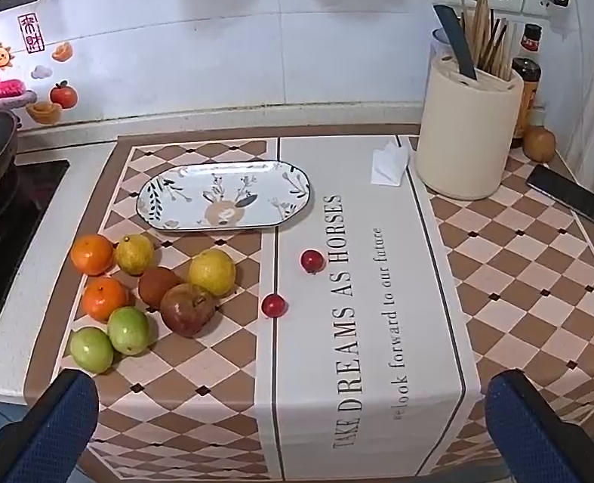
hey which is further back, the point at (414, 339) or the point at (580, 450)
the point at (414, 339)
Which lies at a shorter distance from the camera: the point at (443, 242) or the point at (238, 98)?
the point at (443, 242)
Which one is closer up, the point at (213, 6) or the point at (349, 330)?
the point at (349, 330)
